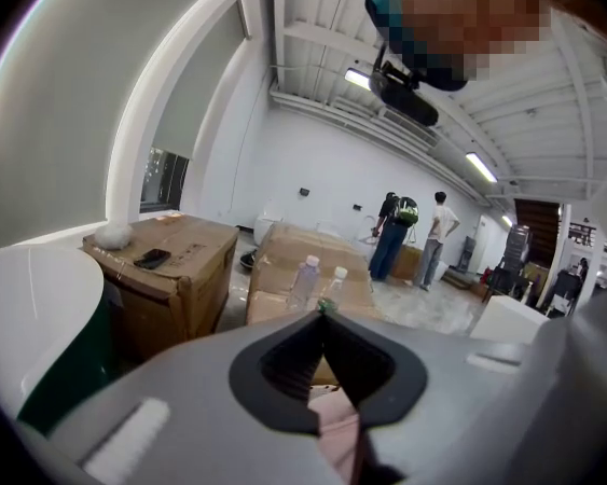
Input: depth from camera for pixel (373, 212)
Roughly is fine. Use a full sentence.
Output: The distance between the lens and pixel (373, 212) is 303 cm.
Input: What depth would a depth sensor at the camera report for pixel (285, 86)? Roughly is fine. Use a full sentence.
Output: The image puts pixel (285, 86) at a depth of 205 cm.
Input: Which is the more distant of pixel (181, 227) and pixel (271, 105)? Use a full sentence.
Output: From the camera's viewpoint, the farther of pixel (181, 227) and pixel (271, 105) is pixel (271, 105).
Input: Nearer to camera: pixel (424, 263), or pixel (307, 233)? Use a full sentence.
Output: Of pixel (424, 263) and pixel (307, 233), the lower depth value goes to pixel (307, 233).
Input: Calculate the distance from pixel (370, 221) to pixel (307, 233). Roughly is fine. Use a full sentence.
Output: The distance separating pixel (370, 221) and pixel (307, 233) is roughly 243 cm.
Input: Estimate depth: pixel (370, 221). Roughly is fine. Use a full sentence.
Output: Pixel (370, 221) sits 295 cm from the camera.
